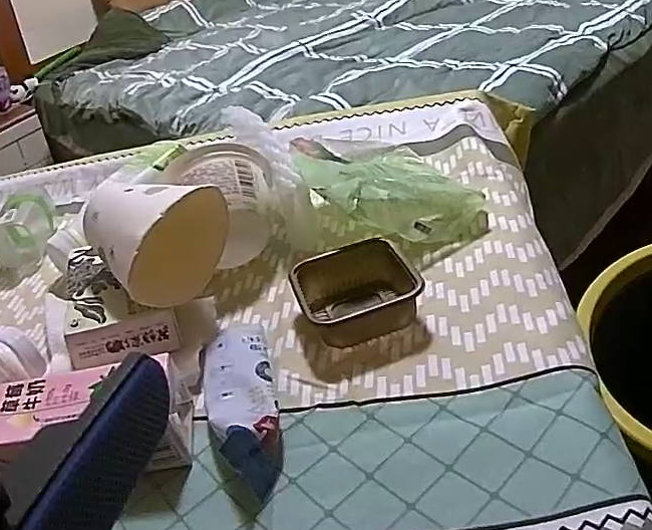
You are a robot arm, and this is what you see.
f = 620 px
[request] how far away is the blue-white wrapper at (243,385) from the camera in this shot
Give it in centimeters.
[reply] 32.5
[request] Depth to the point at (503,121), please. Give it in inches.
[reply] 23.3
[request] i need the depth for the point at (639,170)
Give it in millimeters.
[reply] 1383
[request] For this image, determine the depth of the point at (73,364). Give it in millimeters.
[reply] 361
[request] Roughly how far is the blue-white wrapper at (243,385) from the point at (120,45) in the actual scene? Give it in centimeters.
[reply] 202.1
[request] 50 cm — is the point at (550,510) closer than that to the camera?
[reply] yep
